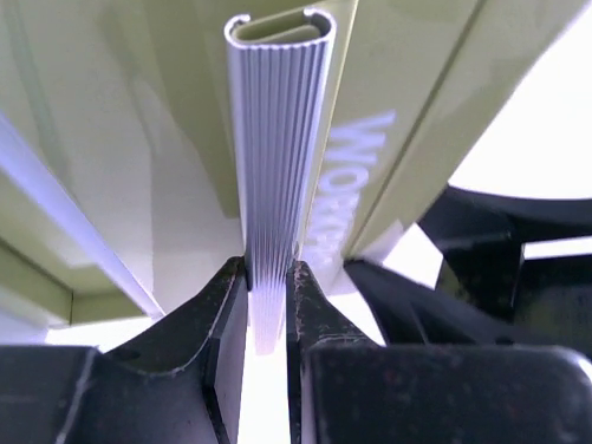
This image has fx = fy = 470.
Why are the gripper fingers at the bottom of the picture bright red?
They are black, not red.
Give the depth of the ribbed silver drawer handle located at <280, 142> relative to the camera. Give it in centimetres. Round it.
9 cm.
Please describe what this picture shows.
A dark two-fingered gripper is positioned at the lower end of a ribbed metallic handle, in front of pale yellowish-green surfaces, one of which bears white lettering.
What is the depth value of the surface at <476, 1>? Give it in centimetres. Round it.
9 cm.
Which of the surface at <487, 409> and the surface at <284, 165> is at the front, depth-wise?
The surface at <487, 409>.
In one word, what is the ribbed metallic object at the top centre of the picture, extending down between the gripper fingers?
Handle
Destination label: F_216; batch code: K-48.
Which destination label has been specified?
The specified destination label is F_216.
